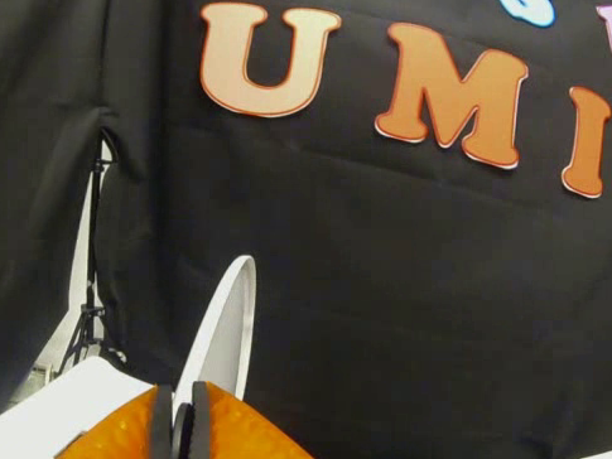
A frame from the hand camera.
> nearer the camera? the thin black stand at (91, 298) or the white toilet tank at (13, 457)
white toilet tank
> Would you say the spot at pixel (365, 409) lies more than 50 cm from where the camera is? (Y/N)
Y
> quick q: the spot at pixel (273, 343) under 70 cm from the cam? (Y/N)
N
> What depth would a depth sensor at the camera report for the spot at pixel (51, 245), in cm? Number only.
95.4
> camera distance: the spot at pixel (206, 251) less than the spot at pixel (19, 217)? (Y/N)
N
